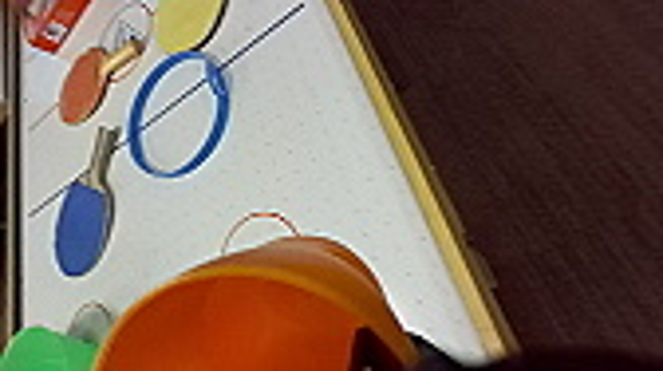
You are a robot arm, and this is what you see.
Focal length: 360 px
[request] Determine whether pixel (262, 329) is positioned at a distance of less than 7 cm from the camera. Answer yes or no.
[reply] no
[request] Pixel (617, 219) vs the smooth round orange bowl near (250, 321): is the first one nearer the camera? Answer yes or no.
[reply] no
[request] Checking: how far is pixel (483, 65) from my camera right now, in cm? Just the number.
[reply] 107.6
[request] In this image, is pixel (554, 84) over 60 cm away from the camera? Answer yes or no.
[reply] yes
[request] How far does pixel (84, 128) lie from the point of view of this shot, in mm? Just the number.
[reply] 673
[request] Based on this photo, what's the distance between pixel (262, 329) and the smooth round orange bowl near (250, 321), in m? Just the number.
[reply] 0.007
